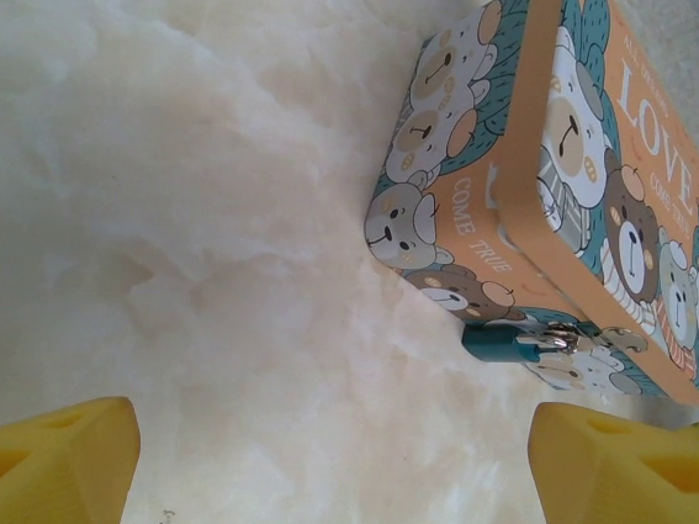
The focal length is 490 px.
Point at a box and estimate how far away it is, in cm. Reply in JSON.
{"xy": [544, 201], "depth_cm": 13.3}
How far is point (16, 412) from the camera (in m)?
0.110
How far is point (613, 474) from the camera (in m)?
0.068
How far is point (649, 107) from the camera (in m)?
0.208
